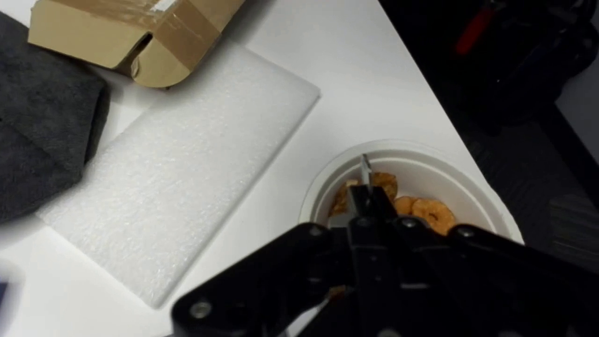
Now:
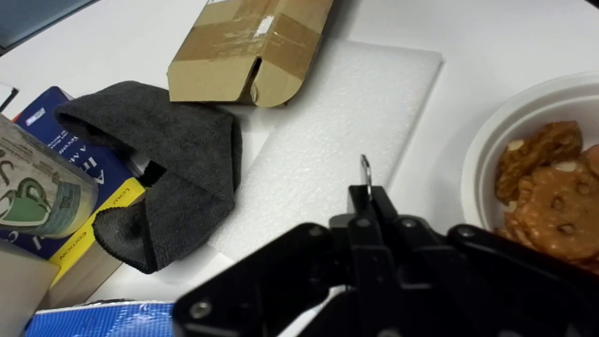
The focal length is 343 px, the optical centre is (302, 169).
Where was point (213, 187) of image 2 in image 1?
[59, 154]
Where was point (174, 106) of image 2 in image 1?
[31, 49]
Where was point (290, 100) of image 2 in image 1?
[173, 87]
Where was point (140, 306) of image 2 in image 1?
out of view
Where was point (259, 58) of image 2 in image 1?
[150, 34]
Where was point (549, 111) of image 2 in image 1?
[380, 163]
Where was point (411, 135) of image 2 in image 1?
[278, 152]
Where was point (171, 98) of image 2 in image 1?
[30, 39]
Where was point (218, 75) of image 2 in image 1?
[97, 34]
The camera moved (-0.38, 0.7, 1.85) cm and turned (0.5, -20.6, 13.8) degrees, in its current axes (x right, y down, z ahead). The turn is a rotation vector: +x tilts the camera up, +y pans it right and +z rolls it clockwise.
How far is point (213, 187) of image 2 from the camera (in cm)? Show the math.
Match in image 1: (59, 154)
Lens distortion: small
Corrected for the turn = (59, 154) rotated by (-0.5, 20.6, -13.8) degrees = (214, 195)
Parallax in y = 195 - 187 = 8 px, too small to triangulate
Depth ≈ 27.3 cm
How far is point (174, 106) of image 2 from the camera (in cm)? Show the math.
Match in image 1: (31, 49)
Lens distortion: small
Corrected for the turn = (31, 49) rotated by (-0.5, 20.6, -13.8) degrees = (177, 116)
Parallax in y = 116 - 106 = 10 px
Pixels from centre = 116 - 169 = -53 px
Depth = (focal length × move down - pixels from centre × move ahead) / parallax = (343 × 0.7 - (-53) × 1.85) / 10 = (240.1 - (-98.05)) / 10 = 338.15 / 10 = 33.8 cm
